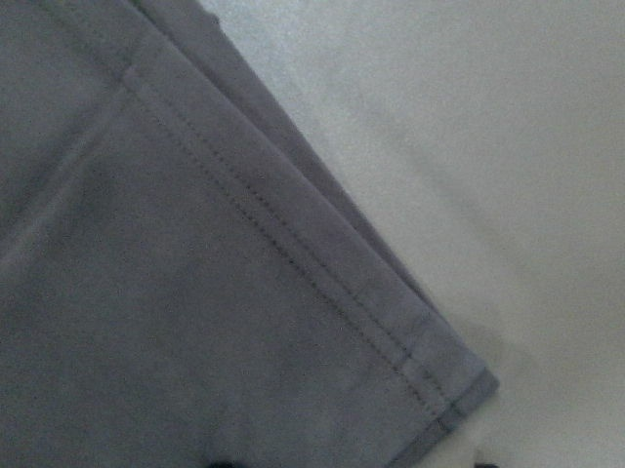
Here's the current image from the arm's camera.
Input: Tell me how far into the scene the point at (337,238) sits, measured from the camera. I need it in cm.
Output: Its depth is about 14.4 centimetres.
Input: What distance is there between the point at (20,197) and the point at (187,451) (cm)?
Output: The distance is about 9.8 centimetres.
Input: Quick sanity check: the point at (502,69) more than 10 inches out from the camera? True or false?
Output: False
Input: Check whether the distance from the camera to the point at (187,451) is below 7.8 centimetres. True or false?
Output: False
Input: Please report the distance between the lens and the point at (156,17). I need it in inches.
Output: I'd estimate 5.9 inches.
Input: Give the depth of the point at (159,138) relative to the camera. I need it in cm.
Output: Depth: 14.8 centimetres.
